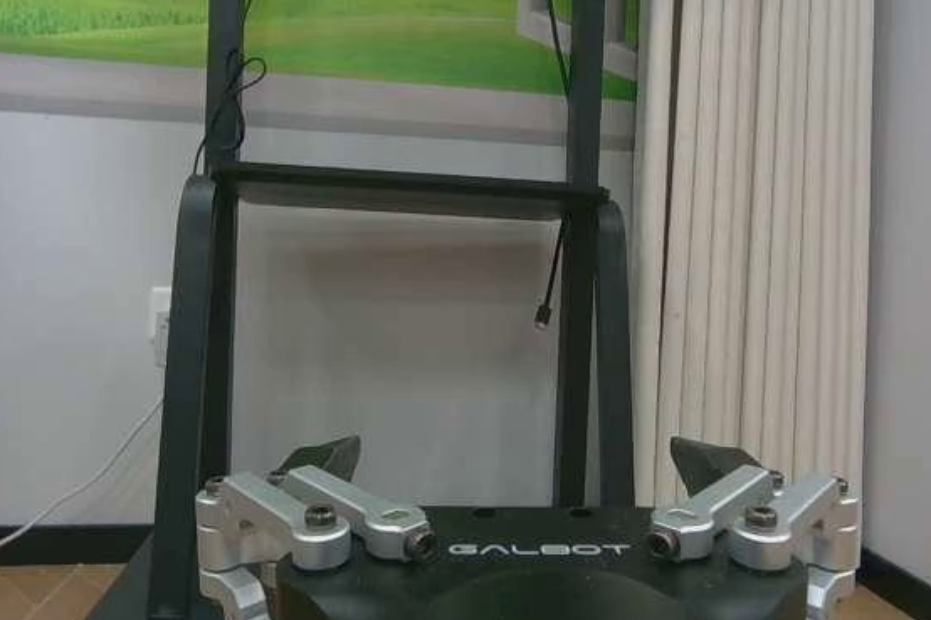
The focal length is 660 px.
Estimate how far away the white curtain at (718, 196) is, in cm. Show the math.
Actual span ≈ 37.2 cm
Edge pixels: (636, 194), (868, 200)
Apparent span = √((868 - 636)² + (200 - 194)²) = 232 px
Distance = focal length · actual span / apparent span = 660 · 37.2 / 232 = 105.8 cm
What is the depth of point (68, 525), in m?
1.030
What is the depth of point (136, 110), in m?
1.015
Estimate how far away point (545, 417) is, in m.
1.130
